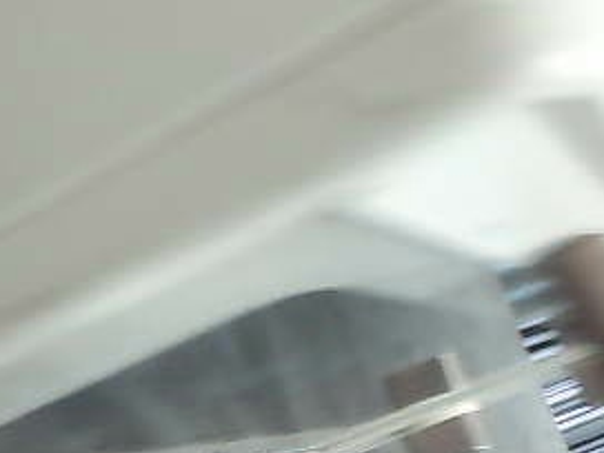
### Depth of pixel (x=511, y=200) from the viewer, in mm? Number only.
129

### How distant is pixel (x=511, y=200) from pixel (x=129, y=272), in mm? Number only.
51

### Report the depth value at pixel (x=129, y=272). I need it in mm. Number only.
107

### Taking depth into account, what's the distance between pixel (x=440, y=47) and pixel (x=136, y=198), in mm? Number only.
35

